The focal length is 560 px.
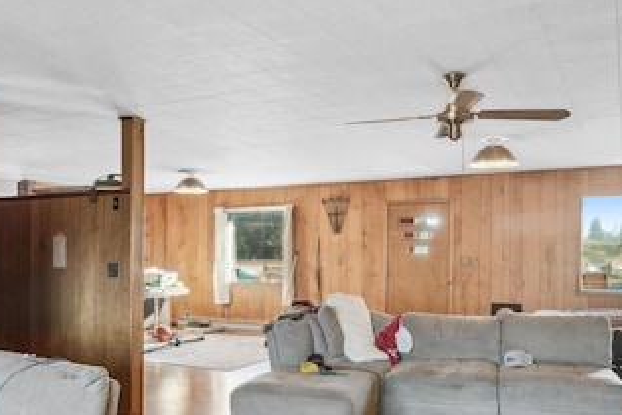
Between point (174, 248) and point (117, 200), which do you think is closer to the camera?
point (117, 200)

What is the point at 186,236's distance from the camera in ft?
34.6

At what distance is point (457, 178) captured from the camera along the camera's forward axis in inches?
327

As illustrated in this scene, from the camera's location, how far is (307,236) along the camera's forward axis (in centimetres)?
943

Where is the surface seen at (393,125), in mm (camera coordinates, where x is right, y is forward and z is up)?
(752, 5202, 712)

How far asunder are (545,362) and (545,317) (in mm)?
393

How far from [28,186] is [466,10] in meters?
5.75

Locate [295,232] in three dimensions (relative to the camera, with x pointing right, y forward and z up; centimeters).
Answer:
(-26, 953, -46)

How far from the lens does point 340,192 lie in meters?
9.15

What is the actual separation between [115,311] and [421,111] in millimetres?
3039

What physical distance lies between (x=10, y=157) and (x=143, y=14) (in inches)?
187

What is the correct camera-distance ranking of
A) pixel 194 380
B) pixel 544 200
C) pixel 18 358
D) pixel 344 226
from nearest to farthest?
pixel 18 358 → pixel 194 380 → pixel 544 200 → pixel 344 226

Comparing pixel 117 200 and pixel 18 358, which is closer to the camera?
pixel 18 358

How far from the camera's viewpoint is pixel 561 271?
7507 millimetres

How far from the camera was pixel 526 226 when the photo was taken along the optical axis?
25.6 ft

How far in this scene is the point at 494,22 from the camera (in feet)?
9.71

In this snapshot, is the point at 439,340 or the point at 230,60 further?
the point at 439,340

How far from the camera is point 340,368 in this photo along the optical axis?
4.16 m

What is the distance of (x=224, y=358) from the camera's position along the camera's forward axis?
7019 mm

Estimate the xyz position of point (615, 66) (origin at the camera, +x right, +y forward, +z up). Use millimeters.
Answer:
(1889, 3595, 856)

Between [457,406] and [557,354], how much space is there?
1025mm

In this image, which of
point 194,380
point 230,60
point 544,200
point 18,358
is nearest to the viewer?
point 18,358

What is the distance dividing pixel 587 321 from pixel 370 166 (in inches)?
147
